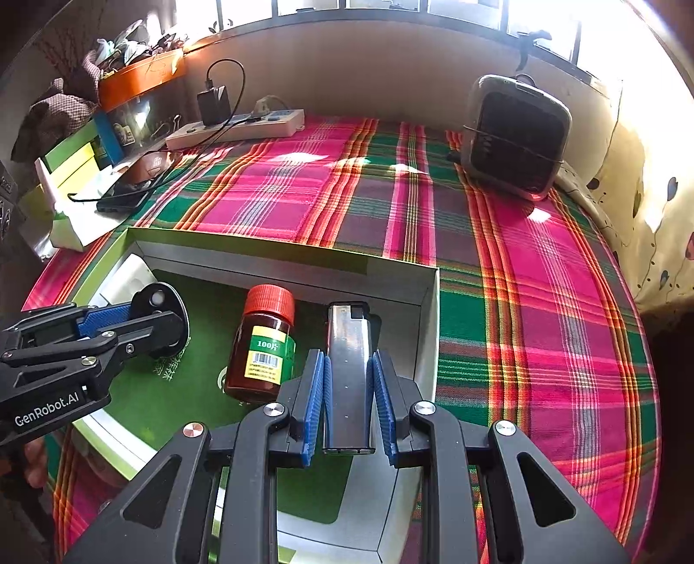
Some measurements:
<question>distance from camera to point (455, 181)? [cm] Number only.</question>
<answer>26</answer>
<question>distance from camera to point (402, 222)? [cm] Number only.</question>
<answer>21</answer>
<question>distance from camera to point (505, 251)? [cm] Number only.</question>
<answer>20</answer>
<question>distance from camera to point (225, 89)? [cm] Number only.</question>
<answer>32</answer>
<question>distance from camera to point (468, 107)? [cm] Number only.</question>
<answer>22</answer>
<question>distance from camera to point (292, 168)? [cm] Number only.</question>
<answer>27</answer>
